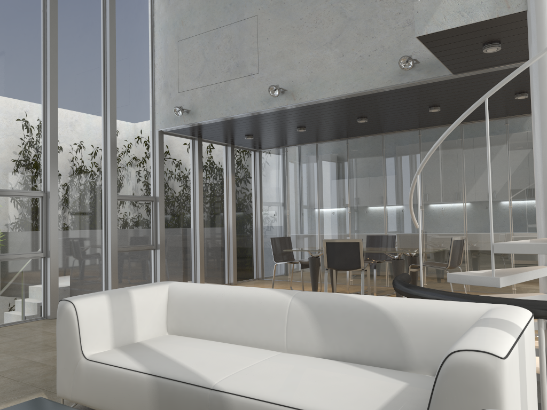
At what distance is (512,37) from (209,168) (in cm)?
574

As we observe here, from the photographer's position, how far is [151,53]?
7.70 m

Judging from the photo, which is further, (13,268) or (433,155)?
(433,155)

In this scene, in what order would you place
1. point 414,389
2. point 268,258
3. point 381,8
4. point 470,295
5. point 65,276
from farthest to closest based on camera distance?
point 268,258
point 65,276
point 381,8
point 470,295
point 414,389

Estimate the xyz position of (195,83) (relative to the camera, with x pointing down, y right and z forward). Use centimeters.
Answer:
(-184, -117, 716)

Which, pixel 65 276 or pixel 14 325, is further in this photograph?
pixel 65 276

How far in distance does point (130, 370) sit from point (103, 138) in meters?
4.96

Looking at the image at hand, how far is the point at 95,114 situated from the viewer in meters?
6.78

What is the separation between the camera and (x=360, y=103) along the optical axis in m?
6.19

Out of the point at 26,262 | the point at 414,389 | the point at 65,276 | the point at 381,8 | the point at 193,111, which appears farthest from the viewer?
the point at 193,111

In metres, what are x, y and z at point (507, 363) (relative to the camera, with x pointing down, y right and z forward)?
(0.53, 0.79, 1.59)

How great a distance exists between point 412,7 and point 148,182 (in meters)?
4.58

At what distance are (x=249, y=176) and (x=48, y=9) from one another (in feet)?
15.6

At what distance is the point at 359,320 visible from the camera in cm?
259

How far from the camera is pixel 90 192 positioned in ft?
21.8

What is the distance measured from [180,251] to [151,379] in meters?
5.65

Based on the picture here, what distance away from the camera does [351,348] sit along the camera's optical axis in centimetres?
259

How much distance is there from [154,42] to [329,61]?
3297 mm

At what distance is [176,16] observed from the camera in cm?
742

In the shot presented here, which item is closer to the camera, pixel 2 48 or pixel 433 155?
pixel 2 48

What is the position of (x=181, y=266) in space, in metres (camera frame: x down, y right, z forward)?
(1.04, -1.57, 8.05)

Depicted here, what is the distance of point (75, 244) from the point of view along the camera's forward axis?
6.43 metres

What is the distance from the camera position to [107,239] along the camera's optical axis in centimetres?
682
